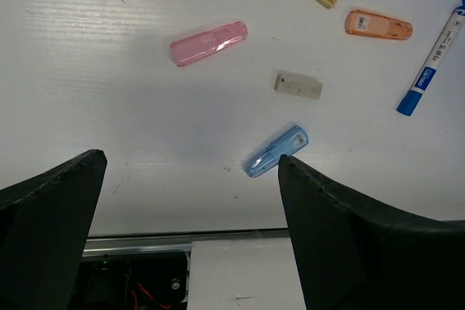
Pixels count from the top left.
Input: Which way should I jog the tool to line it up with the white-blue pen located at (432,63), left or right?
Output: Right.
Input: Please estimate how far the white-blue pen located at (432,63) lies ahead of the gripper tips along its pointing axis.
Output: About 233 millimetres.
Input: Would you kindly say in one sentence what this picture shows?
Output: It shows a dark two-fingered gripper above a light tabletop with a few small, colourful objects spread across it.
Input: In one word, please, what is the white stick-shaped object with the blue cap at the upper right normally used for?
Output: Writing
Input: how far left-right is the grey block located at (298,84) relative to the hand
Output: Right by 114 millimetres.
Input: what's the forward distance to the grey block located at (298,84) from the fingertips along the gripper's axis
Output: About 186 millimetres.
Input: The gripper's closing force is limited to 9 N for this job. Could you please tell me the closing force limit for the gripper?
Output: 9 N
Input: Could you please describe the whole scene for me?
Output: Several small items, including pink, orange and blue plastic objects, a greyish block and a white marker with a blue cap, lie scattered on a pale, scuffed surface. Two dark gripper fingers reach in from the lower left and right. Below the surface's edge there is a dark area with some red wiring and a plain pale panel.
